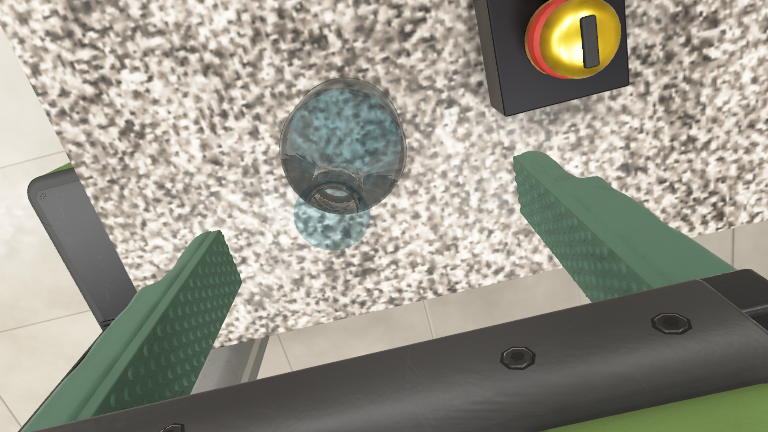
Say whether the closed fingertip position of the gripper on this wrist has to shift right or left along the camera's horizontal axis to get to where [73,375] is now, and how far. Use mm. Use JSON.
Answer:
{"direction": "left", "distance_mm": 67}

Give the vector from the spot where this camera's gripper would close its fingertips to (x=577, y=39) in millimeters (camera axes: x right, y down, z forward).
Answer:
(131, -118, 135)

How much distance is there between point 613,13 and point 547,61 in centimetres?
4.8

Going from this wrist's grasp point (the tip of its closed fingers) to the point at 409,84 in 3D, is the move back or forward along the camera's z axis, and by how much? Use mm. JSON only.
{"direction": "forward", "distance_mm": 242}

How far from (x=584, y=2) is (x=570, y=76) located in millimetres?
47

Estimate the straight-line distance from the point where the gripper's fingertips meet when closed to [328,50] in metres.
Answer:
0.273

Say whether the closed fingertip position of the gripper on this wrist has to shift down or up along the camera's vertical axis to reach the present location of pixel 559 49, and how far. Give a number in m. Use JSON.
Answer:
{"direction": "up", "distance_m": 0.113}

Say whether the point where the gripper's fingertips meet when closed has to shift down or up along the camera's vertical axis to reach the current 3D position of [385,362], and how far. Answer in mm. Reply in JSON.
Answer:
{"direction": "down", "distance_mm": 20}

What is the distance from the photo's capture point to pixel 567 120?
17.47 inches

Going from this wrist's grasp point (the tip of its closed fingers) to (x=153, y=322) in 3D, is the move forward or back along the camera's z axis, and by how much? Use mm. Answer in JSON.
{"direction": "back", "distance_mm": 58}

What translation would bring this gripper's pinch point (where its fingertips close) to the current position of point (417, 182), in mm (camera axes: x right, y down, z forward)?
(36, -34, 276)

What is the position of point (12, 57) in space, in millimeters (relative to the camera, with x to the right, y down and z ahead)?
(-975, -416, 1287)

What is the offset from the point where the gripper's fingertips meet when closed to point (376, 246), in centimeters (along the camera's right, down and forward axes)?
(-0.3, 2.8, 29.9)

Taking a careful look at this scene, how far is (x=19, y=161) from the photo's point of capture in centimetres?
139.0

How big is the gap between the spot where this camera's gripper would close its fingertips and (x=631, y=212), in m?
0.094

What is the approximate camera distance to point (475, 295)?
1.603 meters

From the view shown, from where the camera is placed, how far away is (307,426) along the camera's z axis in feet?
0.213

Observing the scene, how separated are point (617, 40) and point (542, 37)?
48mm

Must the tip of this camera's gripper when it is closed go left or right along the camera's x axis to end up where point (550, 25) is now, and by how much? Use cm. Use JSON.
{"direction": "right", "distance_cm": 11.5}

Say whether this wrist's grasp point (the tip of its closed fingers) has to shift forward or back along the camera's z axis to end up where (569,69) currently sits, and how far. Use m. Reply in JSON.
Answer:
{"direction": "forward", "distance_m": 0.146}
